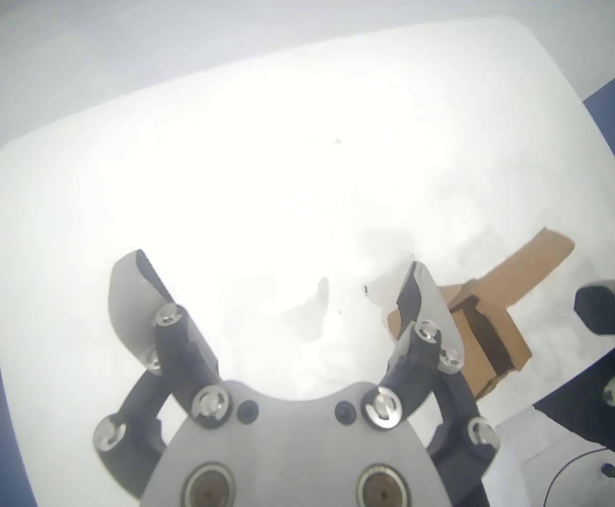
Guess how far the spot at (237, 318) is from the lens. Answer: 0.276 meters
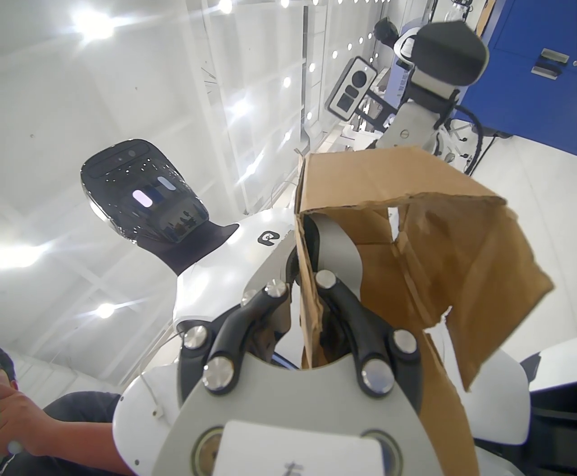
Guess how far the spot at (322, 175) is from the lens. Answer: 0.114 meters
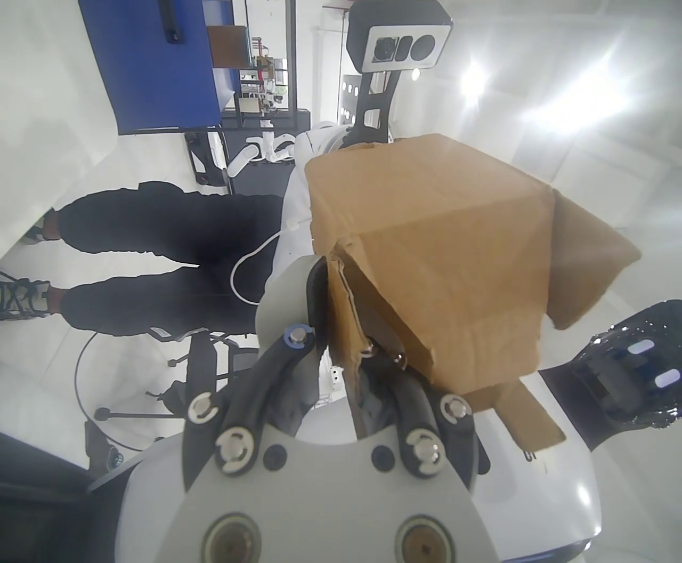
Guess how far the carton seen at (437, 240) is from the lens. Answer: 0.083 meters
